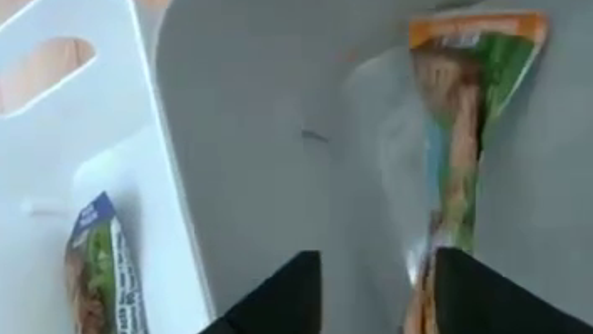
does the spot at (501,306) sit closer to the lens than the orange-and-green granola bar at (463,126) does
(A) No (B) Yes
B
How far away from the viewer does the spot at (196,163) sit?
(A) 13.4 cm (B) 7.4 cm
A
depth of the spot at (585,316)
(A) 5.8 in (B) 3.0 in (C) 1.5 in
A
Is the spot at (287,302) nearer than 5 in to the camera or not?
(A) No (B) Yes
B
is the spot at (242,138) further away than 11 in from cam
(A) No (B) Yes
A
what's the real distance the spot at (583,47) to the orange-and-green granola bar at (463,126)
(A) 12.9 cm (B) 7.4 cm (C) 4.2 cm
C
